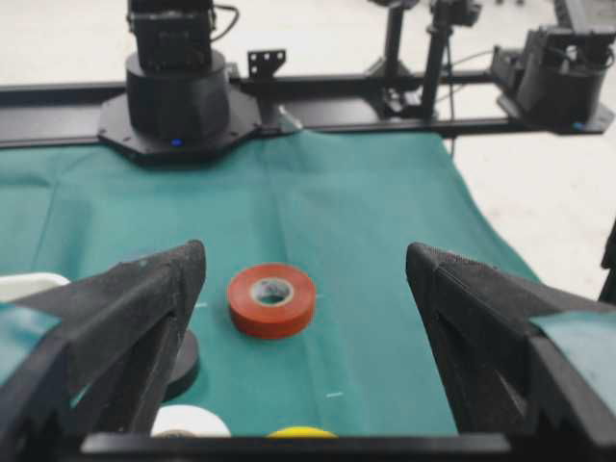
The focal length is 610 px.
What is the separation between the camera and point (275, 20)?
3.572m

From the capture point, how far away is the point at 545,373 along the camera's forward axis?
8.2cm

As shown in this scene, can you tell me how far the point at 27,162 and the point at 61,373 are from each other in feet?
2.314

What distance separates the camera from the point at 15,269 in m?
0.570

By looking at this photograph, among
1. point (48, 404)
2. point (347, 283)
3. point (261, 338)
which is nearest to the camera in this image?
point (48, 404)

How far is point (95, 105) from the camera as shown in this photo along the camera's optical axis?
86.3 centimetres

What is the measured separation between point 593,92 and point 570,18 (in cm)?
10.4

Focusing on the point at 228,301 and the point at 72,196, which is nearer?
the point at 228,301

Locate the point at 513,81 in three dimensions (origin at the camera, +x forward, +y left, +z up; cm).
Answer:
(89.5, -31.5, 21.3)

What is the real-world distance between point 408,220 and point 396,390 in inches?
9.28

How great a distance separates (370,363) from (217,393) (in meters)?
0.123

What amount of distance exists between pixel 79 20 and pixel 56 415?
377.6 centimetres

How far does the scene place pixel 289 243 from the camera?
2.008ft

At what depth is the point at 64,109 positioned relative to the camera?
850 millimetres

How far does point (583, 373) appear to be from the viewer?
7.8 centimetres

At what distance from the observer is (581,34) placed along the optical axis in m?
0.799

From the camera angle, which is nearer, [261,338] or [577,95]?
[261,338]

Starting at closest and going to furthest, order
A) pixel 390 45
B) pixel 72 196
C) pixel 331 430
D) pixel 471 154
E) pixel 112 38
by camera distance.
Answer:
1. pixel 331 430
2. pixel 72 196
3. pixel 390 45
4. pixel 471 154
5. pixel 112 38

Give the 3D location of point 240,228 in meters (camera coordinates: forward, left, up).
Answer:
(0.631, 0.060, -0.002)

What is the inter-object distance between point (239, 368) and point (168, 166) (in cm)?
33.0

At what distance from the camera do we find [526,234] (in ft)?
6.537

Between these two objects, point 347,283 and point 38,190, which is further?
point 38,190

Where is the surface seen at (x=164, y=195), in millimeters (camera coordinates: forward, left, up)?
(677, 148, 34)
